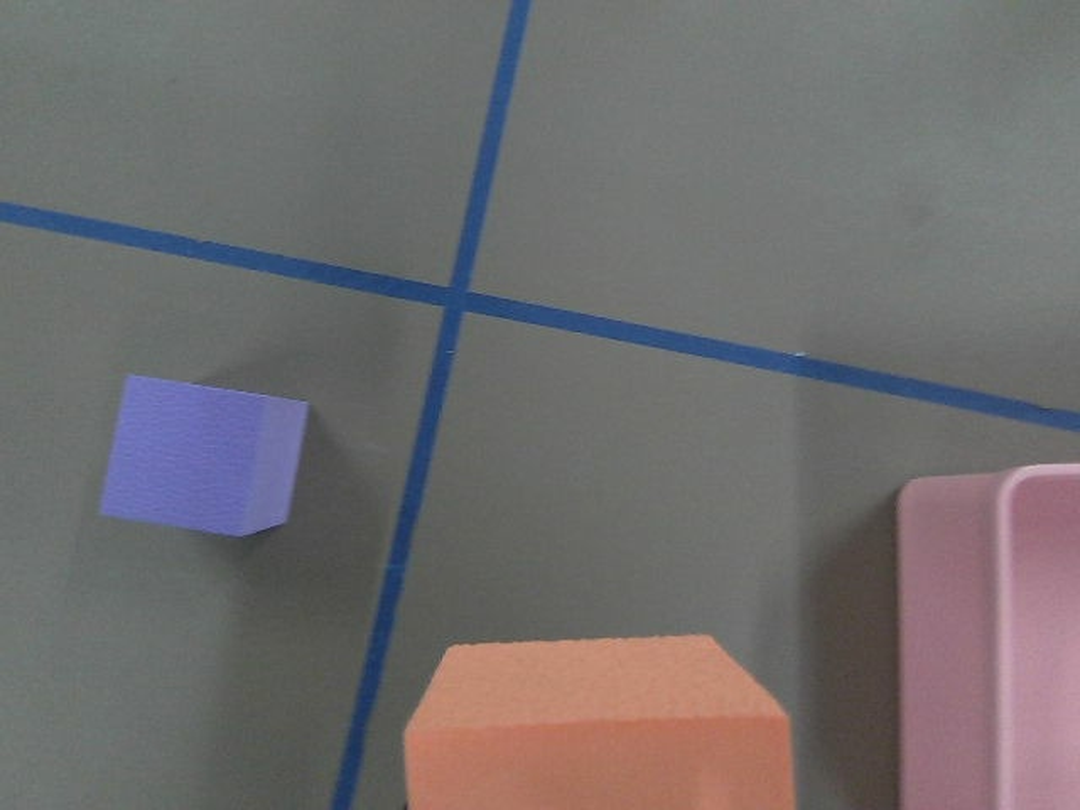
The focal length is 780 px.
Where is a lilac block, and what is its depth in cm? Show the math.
Position in the image: (205, 459)
Opposite edges: (114, 444), (294, 473)
Apparent size = sqrt((294 - 114)**2 + (473 - 444)**2) = 182 px
Real size ~ 8.0 cm
Distance = focal length * real size / apparent size = 780 * 8.0 / 182 = 34.3 cm
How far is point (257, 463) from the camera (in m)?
0.33
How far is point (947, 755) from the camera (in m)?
0.33
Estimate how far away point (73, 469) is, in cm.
39.3
